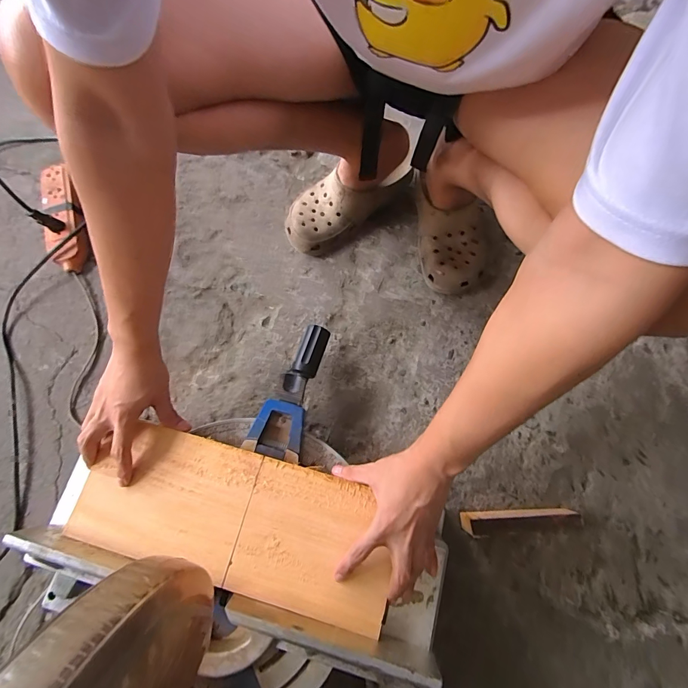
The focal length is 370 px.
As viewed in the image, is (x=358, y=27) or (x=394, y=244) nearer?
(x=358, y=27)

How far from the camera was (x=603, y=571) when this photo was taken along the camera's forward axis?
502 millimetres

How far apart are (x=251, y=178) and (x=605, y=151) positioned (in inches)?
24.82

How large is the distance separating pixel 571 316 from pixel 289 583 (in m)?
0.395

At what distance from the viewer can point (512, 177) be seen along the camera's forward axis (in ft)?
1.169

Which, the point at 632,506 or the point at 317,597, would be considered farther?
the point at 632,506

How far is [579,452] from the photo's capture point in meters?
0.538

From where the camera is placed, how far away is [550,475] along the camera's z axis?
0.532 metres

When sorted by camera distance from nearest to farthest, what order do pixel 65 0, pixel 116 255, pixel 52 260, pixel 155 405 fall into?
pixel 65 0 → pixel 116 255 → pixel 155 405 → pixel 52 260

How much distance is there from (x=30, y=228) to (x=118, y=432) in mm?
510

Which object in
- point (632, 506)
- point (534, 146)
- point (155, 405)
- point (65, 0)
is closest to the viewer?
point (65, 0)

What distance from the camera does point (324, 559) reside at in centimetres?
42.2

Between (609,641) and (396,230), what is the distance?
0.655 meters

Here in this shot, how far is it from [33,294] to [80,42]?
1.823 ft

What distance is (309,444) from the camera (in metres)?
0.502

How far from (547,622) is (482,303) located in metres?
0.452

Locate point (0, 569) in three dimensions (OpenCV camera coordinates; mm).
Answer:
(-470, 309, 510)

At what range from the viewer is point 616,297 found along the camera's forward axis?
7.96 inches

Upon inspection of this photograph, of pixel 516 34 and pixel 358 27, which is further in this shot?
pixel 358 27

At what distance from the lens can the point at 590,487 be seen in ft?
1.734

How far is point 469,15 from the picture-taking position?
21.9 cm

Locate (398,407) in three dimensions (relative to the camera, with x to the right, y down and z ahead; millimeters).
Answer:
(82, 97, 568)

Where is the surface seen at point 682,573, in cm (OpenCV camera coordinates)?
(45.4, 30.7, 49.9)
